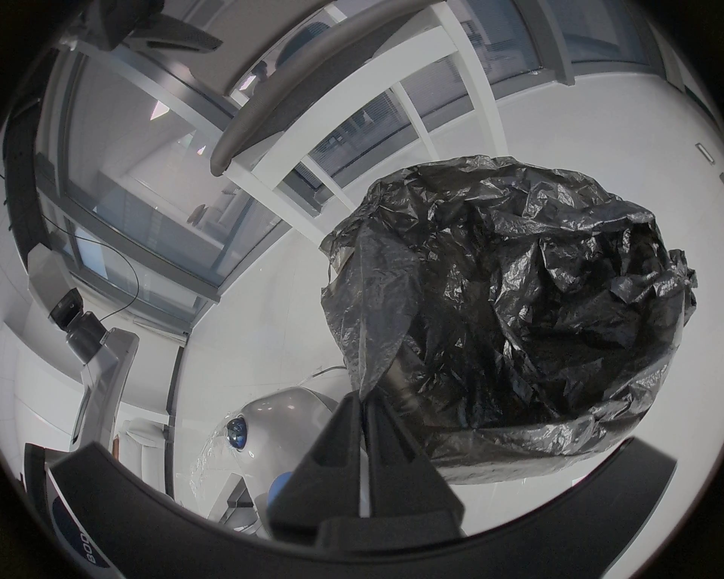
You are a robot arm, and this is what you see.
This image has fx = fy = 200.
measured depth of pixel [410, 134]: 28.9 inches.
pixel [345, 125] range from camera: 29.8 inches.
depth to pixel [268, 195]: 9.6 inches.
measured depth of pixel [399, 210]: 7.0 inches.
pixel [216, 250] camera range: 51.7 inches.
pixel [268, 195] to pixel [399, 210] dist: 7.4 inches.
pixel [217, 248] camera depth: 51.0 inches.
